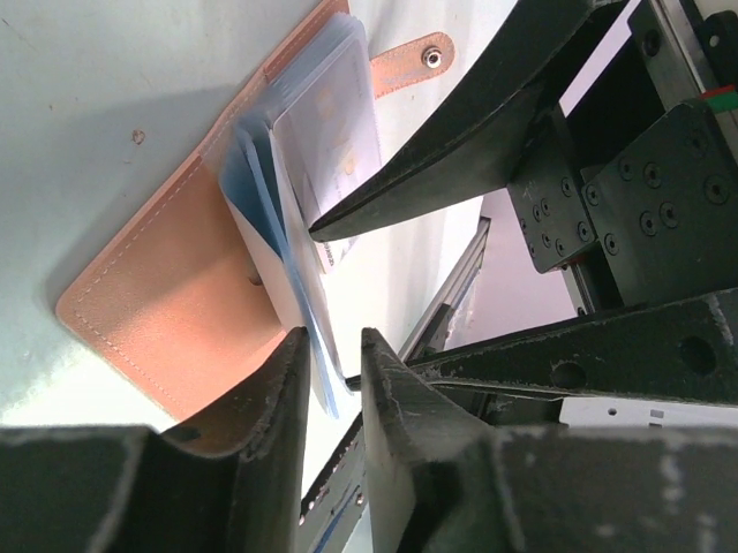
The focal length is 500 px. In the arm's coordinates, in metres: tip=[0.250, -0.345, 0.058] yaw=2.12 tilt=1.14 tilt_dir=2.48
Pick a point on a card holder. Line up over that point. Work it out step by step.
Card holder: at (165, 282)
Going straight down, the gripper lands at: (202, 297)
Error right in the picture ≈ -0.014 m
Error up in the picture ≈ 0.013 m
Picture right, in the arm's axes = (cos(yaw), sin(yaw)) = (cos(2.12), sin(2.12)) = (-0.522, 0.853)
Picture up, in the arm's axes = (-sin(yaw), cos(yaw)) = (-0.853, -0.522)
Move = error right × picture right + error up × picture up = -0.014 × (-0.522, 0.853) + 0.013 × (-0.853, -0.522) = (-0.004, -0.019) m
Goal = tip + move = (0.250, -0.345) + (-0.004, -0.019) = (0.246, -0.364) m
Length of the move = √((-0.004)² + (-0.019)²) = 0.019 m
Lined up already (within 0.02 m)? 0.019 < 0.02, so yes
